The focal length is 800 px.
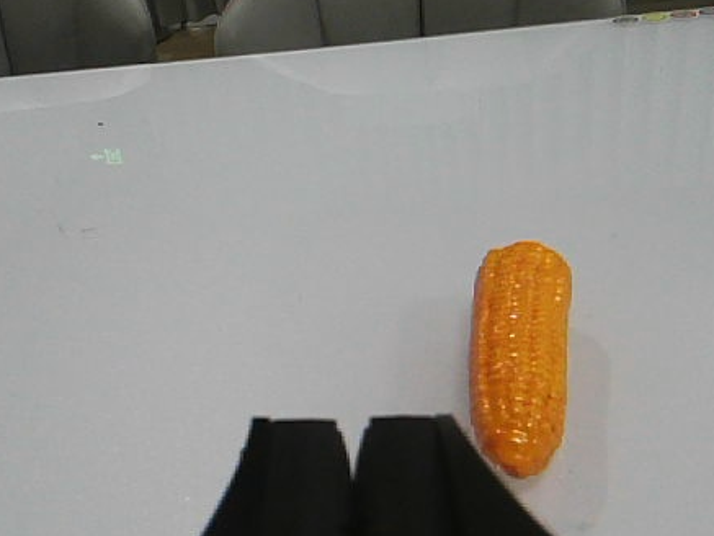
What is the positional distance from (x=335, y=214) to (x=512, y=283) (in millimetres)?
193

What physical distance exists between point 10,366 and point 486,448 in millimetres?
261

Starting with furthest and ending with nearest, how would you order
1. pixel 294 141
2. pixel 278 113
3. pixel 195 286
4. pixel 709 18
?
pixel 709 18 → pixel 278 113 → pixel 294 141 → pixel 195 286

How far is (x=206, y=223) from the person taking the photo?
55.0cm

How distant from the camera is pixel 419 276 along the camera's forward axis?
46.5 cm

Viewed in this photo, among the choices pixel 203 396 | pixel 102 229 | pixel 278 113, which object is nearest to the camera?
pixel 203 396

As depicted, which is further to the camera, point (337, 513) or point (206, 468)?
point (206, 468)

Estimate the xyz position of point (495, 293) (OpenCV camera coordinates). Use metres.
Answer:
(0.064, 0.012, 0.371)

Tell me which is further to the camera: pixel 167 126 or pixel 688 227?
pixel 167 126

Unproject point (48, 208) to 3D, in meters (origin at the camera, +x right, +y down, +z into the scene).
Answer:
(-0.229, -0.044, 0.595)

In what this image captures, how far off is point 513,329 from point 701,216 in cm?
20.5

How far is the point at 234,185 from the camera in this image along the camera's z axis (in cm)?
59.8

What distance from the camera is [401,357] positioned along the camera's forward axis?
1.322 ft

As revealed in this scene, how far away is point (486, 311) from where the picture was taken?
1.200ft

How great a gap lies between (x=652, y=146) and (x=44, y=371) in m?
0.428

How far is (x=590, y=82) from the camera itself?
0.699m

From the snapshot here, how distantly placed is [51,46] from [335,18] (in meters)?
0.441

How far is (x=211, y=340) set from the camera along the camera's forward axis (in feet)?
1.416

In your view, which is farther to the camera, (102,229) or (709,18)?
(709,18)

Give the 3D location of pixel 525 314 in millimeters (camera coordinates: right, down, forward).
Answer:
(74, 20, 356)

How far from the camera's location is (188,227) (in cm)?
54.6

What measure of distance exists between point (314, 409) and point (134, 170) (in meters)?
0.341

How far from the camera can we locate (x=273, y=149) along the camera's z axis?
0.649 meters
